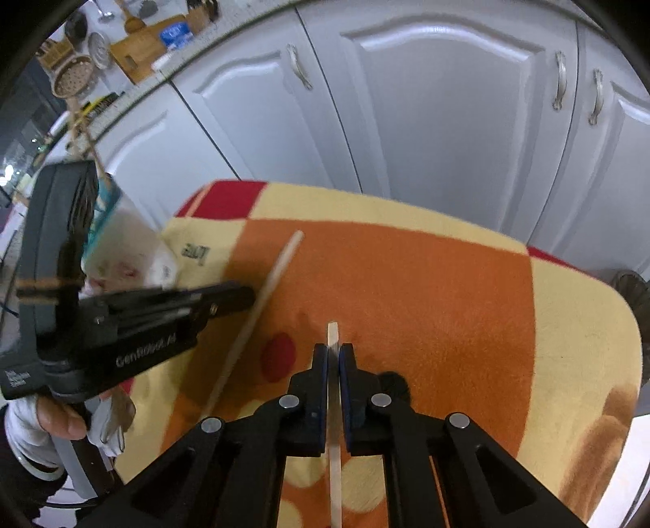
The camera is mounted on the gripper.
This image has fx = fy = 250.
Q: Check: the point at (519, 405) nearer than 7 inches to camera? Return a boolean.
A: True
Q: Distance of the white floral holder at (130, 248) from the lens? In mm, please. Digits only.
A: 183
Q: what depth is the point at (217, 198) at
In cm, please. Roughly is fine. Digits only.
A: 30
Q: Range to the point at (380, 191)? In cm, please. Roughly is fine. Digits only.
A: 59
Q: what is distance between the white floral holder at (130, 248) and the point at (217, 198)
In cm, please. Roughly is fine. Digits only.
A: 15
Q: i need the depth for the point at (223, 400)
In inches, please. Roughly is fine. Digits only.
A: 6
